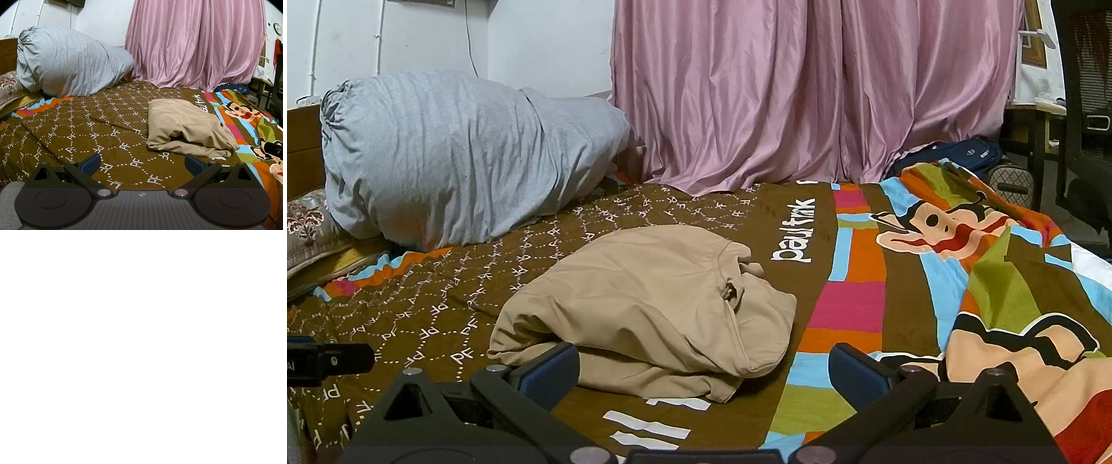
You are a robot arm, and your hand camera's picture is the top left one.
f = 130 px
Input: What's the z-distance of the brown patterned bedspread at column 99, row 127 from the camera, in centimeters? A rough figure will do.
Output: It's 42 cm away.
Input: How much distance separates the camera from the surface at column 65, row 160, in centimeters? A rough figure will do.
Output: 25 cm from the camera.
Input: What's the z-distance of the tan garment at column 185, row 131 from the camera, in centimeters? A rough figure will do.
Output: 32 cm.
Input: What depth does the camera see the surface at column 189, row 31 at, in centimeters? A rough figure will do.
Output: 102 cm from the camera.
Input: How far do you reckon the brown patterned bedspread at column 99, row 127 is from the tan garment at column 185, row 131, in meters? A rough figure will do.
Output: About 0.27 m apart.
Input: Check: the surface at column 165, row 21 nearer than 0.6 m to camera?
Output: no
